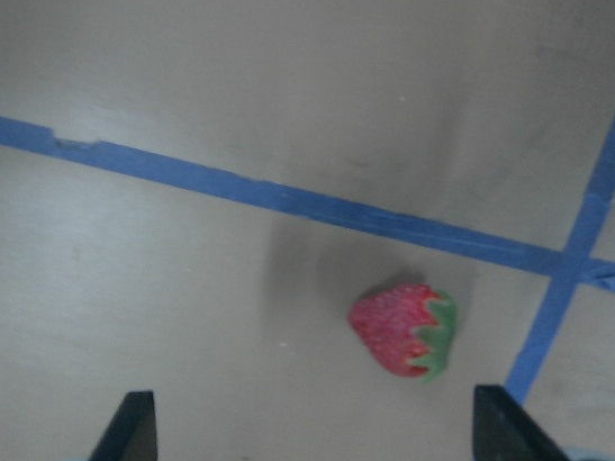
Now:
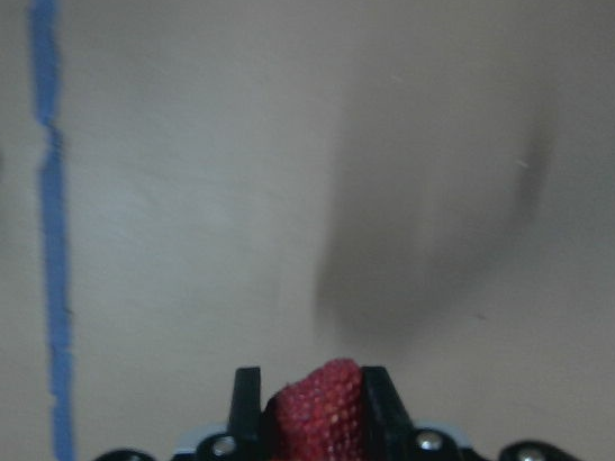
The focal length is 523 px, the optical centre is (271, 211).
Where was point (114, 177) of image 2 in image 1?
out of view
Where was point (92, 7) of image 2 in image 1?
out of view
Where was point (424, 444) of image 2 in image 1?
on the gripper
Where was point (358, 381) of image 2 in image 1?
moved
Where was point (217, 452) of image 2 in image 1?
on the gripper
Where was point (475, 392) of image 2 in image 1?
out of view
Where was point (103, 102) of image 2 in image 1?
out of view
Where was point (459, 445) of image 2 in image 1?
on the gripper
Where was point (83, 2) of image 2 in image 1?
out of view
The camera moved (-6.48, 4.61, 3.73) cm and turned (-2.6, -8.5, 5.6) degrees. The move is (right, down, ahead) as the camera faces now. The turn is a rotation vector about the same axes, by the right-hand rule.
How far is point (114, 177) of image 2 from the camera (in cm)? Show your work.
Match in image 1: out of view, so can't triangulate
Estimated depth ≈ 18.2 cm
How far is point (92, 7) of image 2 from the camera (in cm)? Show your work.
Match in image 1: out of view, so can't triangulate
Estimated depth ≈ 16.6 cm
